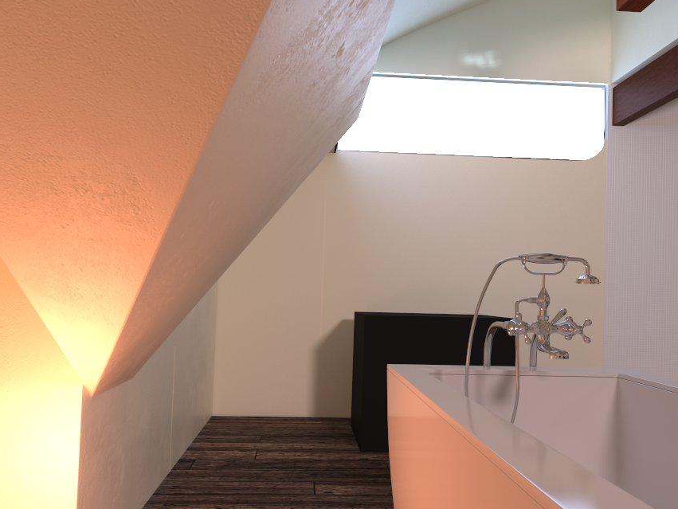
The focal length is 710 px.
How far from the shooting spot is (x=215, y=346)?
5.00m

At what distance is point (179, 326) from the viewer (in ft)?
11.6

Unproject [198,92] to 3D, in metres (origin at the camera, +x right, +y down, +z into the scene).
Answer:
(-0.21, -0.24, 1.06)

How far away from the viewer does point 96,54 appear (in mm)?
1003

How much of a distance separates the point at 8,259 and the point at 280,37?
30.1 inches

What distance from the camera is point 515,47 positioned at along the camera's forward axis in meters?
5.31

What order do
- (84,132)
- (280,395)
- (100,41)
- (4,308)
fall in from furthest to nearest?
(280,395) → (4,308) → (84,132) → (100,41)

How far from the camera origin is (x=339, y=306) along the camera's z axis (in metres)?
5.06

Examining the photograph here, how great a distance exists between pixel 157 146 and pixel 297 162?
1.03 metres

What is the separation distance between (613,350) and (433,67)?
2.48 metres

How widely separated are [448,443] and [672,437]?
2.84 ft

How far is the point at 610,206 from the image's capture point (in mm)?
5212

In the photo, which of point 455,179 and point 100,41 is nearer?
point 100,41

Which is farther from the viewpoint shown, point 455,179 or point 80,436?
point 455,179

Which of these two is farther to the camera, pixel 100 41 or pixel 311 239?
pixel 311 239

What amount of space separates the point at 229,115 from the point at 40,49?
286 millimetres

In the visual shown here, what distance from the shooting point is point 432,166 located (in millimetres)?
5177

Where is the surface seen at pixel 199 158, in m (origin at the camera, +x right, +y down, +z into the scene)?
(-0.23, -0.16, 1.18)

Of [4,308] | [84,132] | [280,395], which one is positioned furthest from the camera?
[280,395]

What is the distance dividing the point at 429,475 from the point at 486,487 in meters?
0.49

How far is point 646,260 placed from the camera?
204 inches

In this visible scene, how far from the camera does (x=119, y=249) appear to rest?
55.7 inches

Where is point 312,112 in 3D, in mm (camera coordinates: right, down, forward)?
(-65, -353, 1771)
